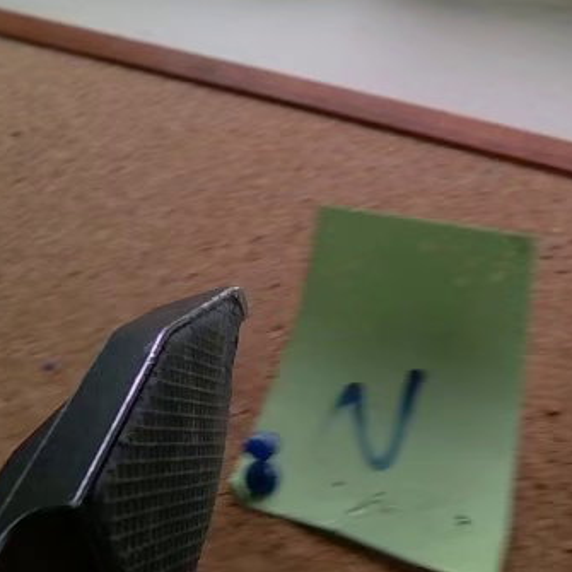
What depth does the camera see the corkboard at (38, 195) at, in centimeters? Estimated at 19.7 centimeters.
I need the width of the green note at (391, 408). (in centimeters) roughly 5.3 centimeters
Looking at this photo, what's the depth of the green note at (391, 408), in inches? It's 5.7 inches away.
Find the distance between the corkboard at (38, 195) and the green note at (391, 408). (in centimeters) I'd say 12.7 centimeters.
